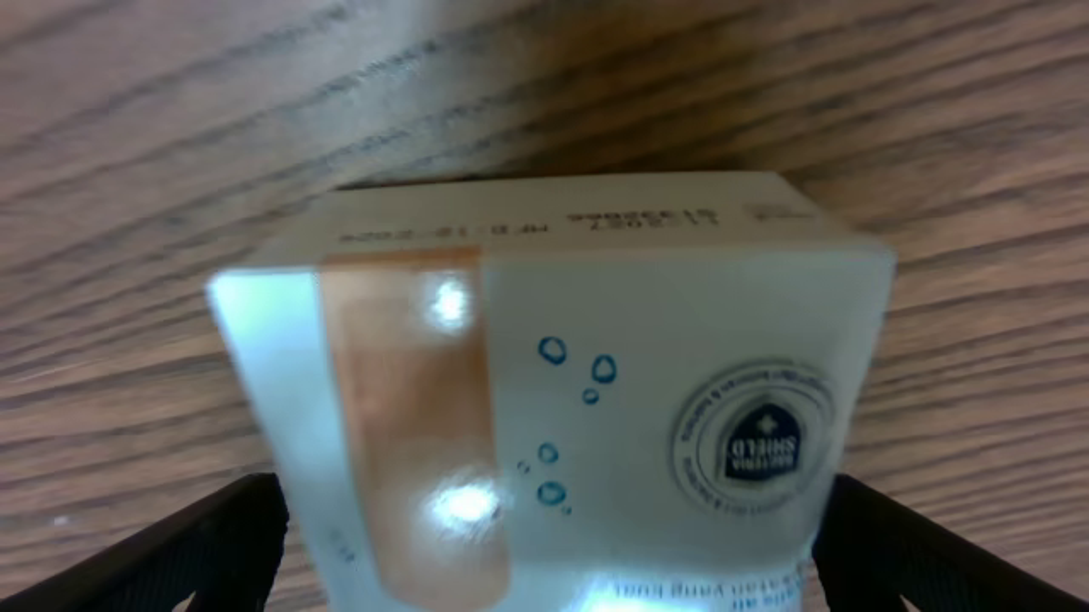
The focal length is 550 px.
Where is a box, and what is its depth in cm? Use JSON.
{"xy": [550, 357], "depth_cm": 6.5}
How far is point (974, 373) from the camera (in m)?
0.11
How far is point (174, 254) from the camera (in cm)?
9.8
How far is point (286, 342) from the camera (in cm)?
6.6
